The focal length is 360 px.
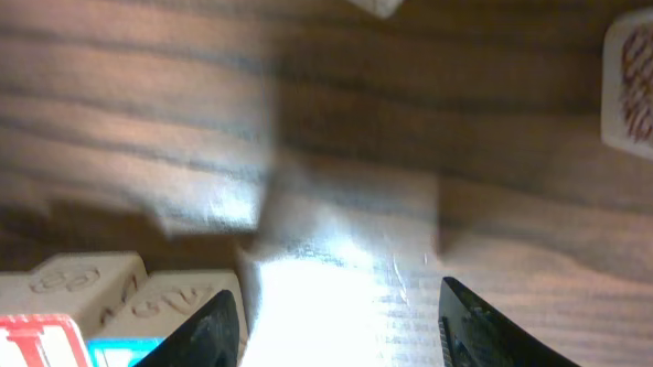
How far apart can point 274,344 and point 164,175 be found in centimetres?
6.6

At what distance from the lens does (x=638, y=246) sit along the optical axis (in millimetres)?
102

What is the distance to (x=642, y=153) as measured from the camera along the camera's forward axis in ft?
0.261

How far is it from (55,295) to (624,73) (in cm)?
15.1

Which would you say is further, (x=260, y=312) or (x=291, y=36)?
(x=260, y=312)

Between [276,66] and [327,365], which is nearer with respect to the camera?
[276,66]

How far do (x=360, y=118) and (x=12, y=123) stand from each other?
9.9 cm

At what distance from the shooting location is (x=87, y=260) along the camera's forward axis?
110 mm

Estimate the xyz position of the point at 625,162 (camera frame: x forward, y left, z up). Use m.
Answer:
(0.095, -0.080, 0.006)

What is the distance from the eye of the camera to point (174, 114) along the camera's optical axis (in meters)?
0.098

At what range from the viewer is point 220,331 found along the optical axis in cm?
8.1

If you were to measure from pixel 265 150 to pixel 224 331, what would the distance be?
0.155 feet

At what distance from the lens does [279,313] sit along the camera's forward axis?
116 millimetres

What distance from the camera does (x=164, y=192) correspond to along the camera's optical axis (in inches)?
4.14

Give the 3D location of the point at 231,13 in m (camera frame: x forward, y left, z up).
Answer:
(0.089, 0.024, 0.042)

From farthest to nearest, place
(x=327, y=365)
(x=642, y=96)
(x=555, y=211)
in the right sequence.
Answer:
(x=327, y=365) → (x=555, y=211) → (x=642, y=96)

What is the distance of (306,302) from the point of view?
0.375ft

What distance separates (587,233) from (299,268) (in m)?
0.085

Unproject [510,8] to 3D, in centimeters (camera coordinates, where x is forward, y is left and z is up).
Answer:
(8.5, -4.4, 4.2)

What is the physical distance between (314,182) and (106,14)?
69 millimetres

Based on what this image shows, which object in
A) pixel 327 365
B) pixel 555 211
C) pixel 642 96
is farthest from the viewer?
pixel 327 365

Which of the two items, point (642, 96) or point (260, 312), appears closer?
point (642, 96)

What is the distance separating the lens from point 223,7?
3.50 inches
